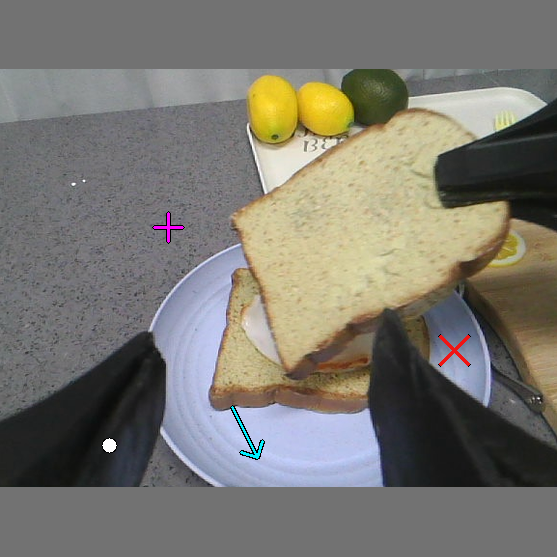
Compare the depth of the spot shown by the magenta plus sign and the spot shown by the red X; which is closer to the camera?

the spot shown by the red X

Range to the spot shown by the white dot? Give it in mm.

84 millimetres

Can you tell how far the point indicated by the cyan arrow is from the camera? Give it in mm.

292 millimetres

